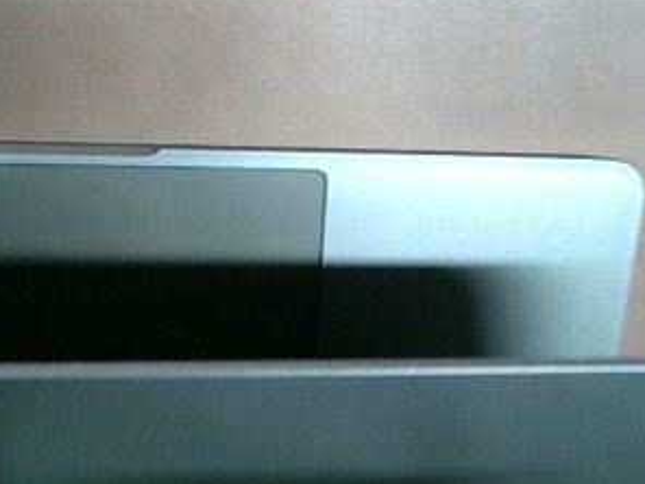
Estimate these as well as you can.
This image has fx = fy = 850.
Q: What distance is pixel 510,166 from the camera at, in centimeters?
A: 21.8 cm.
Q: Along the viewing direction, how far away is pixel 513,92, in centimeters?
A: 21.7 cm.
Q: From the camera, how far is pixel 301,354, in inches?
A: 8.7 in.
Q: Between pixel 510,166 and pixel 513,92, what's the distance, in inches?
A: 0.7 in.
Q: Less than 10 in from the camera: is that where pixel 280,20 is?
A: Yes.
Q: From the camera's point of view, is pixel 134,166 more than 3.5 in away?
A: Yes.
